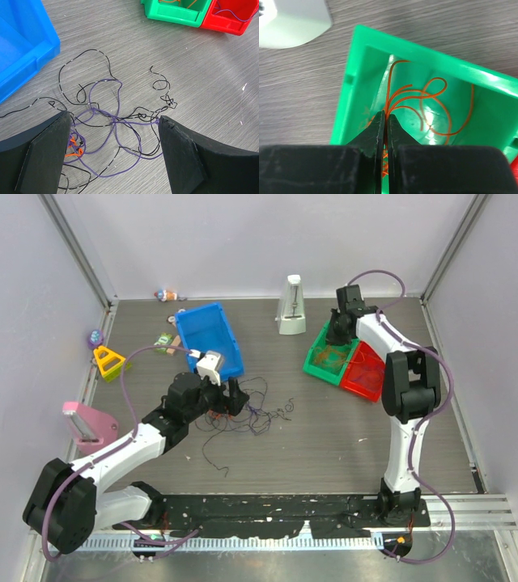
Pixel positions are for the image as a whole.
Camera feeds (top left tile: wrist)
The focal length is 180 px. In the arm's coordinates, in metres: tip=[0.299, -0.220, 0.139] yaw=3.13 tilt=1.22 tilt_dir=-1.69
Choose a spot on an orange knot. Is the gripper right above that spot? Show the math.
Orange knot: at (80, 152)
Where the gripper would land: (91, 135)
Error right in the image ≈ -0.015 m
Error up in the image ≈ -0.025 m
Image right, in the arm's axes = (cos(yaw), sin(yaw)) = (cos(3.13), sin(3.13)) = (-1.000, 0.012)
Image up, in the arm's axes = (-sin(yaw), cos(yaw)) = (-0.012, -1.000)
Move = error right × image right + error up × image up = -0.015 × (-1.000, 0.012) + (-0.025) × (-0.012, -1.000) = (0.015, 0.025) m
Goal = tip + move = (0.299, -0.220) + (0.015, 0.025) = (0.314, -0.195) m
Length of the move = √(0.015² + 0.025²) = 0.029 m
Lined up (within 0.02 m)? 0.029 ≥ 0.02, so no
